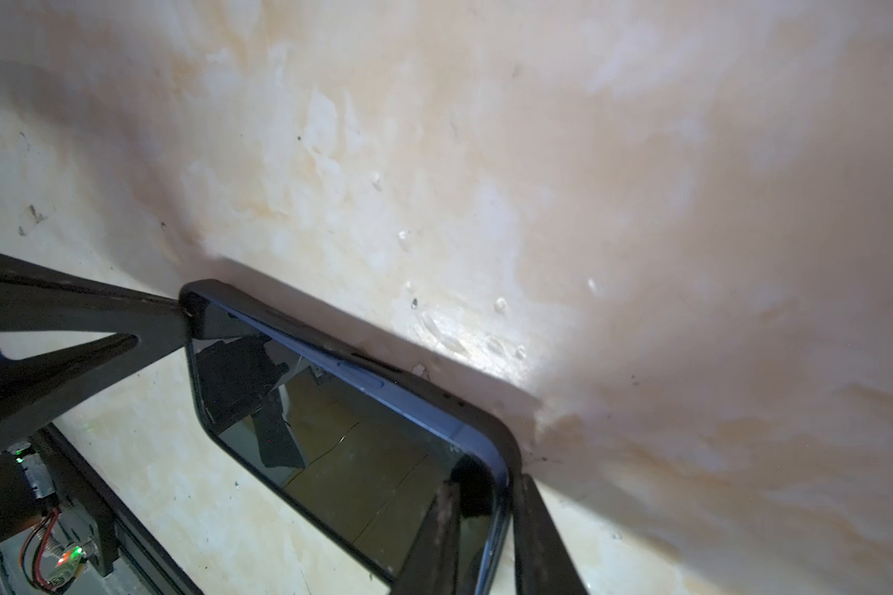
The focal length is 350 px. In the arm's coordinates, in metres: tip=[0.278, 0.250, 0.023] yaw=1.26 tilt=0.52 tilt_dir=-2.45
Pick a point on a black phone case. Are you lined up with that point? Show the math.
Black phone case: pixel (502, 432)
Spot straight below the gripper: (484, 489)
Offset right in the image: about 0.002 m
Offset up in the image: about 0.012 m
Image right, in the arm's axes = (cos(yaw), sin(yaw)) = (cos(1.26), sin(1.26)) = (0.306, 0.952)
Image up, in the arm's axes = (-sin(yaw), cos(yaw)) = (-0.952, 0.306)
Move = offset right * image right + offset up * image up = 0.002 * (0.306, 0.952) + 0.012 * (-0.952, 0.306) = (-0.011, 0.006) m
Target = tip + move = (0.278, 0.250) + (-0.011, 0.006) = (0.267, 0.256) m
Distance to move = sqrt((-0.011)^2 + 0.006^2) = 0.013 m
Lined up (within 0.02 m)? 0.013 < 0.02, so yes
